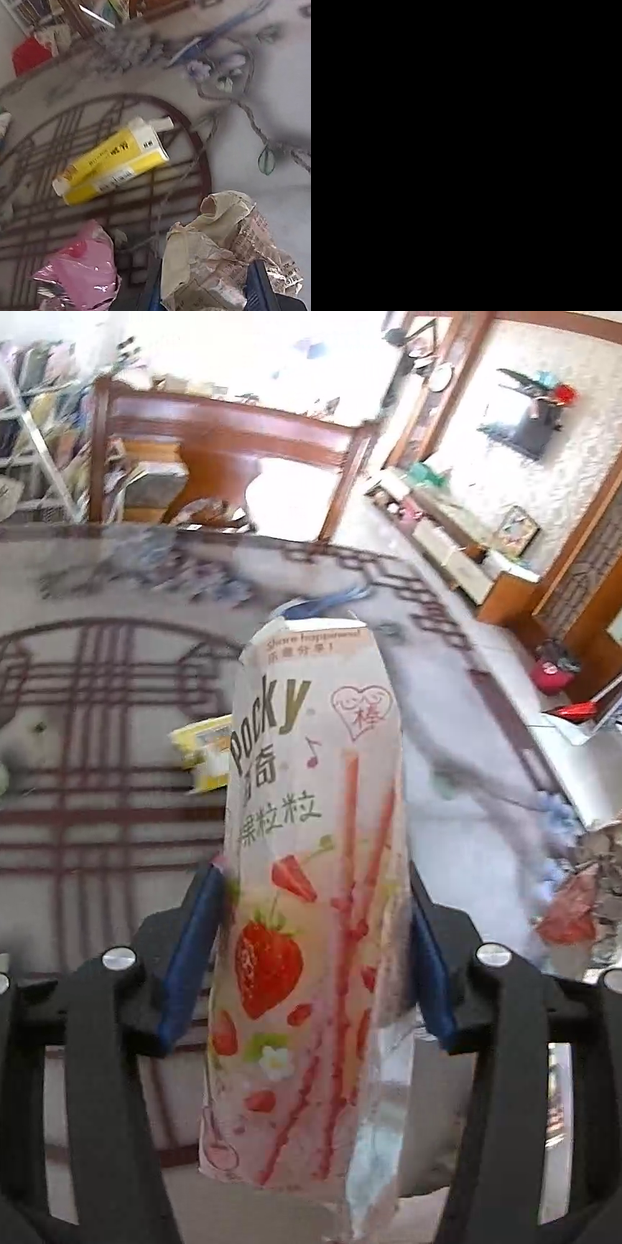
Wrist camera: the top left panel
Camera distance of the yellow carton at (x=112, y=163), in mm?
The depth is 347 millimetres.

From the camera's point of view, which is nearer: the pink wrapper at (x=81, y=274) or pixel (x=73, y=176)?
The pink wrapper at (x=81, y=274), by the look of it.

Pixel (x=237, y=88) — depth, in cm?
About 38.0 centimetres from the camera.

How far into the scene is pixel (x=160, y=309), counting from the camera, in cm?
The depth is 9.5 centimetres.

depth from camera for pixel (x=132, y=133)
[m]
Maybe 0.332 metres.

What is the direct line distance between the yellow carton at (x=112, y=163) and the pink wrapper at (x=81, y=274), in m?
About 0.146 metres.

